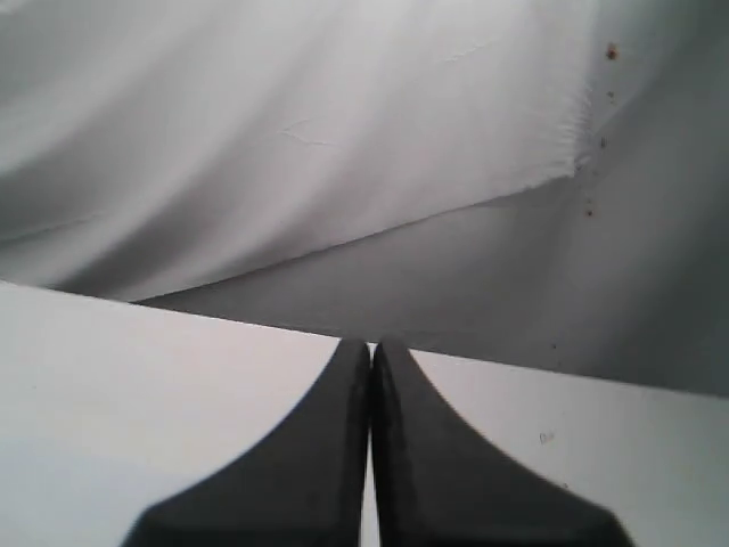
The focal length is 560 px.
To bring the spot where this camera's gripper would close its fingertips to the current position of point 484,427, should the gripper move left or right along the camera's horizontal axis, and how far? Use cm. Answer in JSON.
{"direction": "right", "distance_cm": 12.7}

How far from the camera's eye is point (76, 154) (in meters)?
1.062

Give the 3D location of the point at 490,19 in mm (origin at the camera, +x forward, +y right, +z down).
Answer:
(810, 183, -330)

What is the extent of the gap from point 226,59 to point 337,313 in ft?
1.606

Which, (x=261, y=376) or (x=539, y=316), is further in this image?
(x=539, y=316)

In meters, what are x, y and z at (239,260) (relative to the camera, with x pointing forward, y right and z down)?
(1.068, -0.234, 0.019)

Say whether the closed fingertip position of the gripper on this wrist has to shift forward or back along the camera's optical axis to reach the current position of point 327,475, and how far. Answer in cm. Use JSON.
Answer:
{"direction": "back", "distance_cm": 5.5}

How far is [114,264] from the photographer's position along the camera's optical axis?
3.751 ft

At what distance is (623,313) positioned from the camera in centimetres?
92.7

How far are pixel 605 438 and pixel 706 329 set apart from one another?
43.8cm

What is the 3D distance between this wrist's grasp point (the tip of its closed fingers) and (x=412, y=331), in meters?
0.934

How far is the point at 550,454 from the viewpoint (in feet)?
1.840

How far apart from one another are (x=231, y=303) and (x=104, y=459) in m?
0.602

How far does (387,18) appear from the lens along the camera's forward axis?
843 millimetres

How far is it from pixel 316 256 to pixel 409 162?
254 mm

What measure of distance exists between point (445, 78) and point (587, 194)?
28.3 cm

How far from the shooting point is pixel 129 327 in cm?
77.1

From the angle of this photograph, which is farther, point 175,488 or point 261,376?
point 261,376

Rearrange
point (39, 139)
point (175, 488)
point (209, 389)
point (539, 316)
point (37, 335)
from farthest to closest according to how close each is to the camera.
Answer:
point (39, 139) > point (539, 316) > point (37, 335) > point (209, 389) > point (175, 488)

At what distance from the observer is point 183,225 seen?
107.1cm

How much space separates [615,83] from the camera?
0.809m

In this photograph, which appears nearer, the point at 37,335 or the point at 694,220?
the point at 37,335

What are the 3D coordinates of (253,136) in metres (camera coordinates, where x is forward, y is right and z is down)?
(0.965, -0.188, -0.196)

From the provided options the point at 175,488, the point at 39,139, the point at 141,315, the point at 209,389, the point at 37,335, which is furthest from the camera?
the point at 39,139

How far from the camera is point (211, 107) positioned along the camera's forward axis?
958 mm

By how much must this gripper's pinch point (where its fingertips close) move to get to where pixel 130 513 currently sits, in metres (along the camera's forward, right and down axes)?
(0.350, -0.195, 0.185)

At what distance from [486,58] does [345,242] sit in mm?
382
